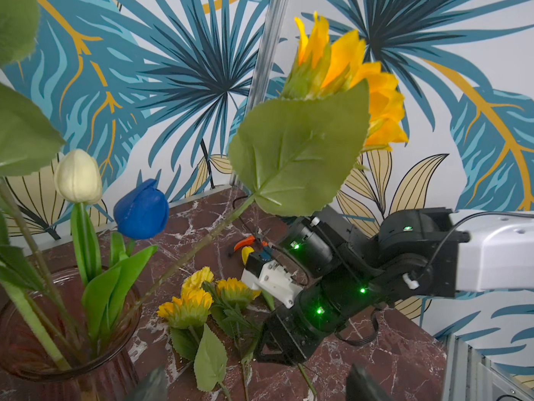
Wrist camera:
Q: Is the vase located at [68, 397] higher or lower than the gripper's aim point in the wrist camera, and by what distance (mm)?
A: Down by 146 mm.
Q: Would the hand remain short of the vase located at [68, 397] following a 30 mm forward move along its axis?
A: Yep.
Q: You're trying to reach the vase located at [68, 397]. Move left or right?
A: Left.
